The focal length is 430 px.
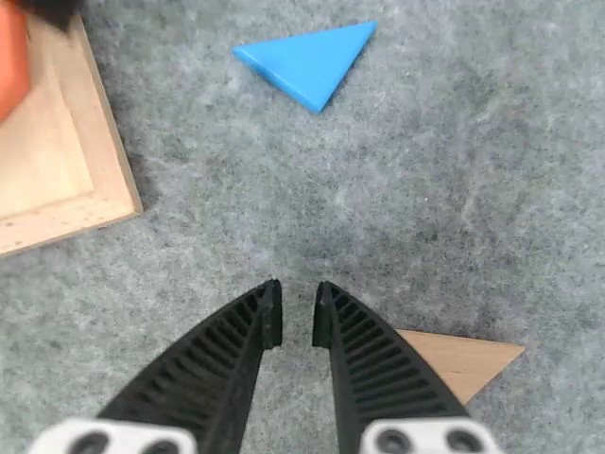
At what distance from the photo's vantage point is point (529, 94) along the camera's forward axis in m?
0.15

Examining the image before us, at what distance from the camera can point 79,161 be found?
0.444ft

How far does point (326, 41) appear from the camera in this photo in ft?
0.46

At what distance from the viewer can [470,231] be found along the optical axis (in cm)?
15.3

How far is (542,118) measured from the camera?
15.6 cm

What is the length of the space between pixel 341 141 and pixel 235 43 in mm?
49

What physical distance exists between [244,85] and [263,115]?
0.47 inches

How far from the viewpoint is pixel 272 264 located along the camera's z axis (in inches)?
5.72

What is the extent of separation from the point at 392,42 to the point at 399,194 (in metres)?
0.05

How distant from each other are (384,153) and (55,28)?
0.367 ft

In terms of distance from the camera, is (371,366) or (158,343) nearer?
(371,366)

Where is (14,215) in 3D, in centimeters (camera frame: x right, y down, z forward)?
(-9.0, -0.4, 12.9)

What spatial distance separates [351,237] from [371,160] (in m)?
0.03

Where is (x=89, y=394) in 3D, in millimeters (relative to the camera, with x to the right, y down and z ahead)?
(-73, 54, 139)

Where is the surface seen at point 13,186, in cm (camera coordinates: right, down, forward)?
(-9.4, -1.3, 13.3)

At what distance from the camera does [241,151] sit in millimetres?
145

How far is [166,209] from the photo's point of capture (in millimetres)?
142

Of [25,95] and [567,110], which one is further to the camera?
[567,110]

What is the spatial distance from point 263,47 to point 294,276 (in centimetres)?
7.6

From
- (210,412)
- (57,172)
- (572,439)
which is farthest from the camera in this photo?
(572,439)

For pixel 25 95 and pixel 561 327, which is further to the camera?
pixel 561 327

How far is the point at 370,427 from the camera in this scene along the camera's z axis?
0.07 metres

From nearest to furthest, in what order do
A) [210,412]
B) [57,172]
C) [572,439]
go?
1. [210,412]
2. [57,172]
3. [572,439]
